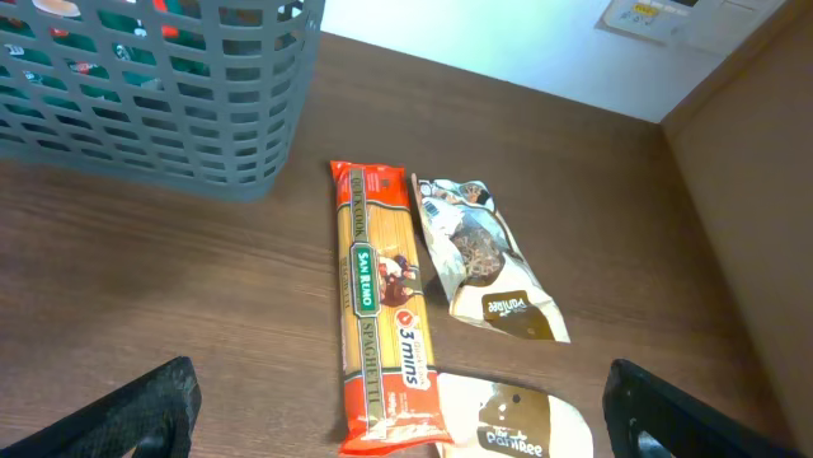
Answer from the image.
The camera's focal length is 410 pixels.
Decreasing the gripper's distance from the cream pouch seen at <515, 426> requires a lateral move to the right.
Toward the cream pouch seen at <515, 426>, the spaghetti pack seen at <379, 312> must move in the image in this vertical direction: down.
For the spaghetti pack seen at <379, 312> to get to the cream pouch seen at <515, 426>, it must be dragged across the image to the right.
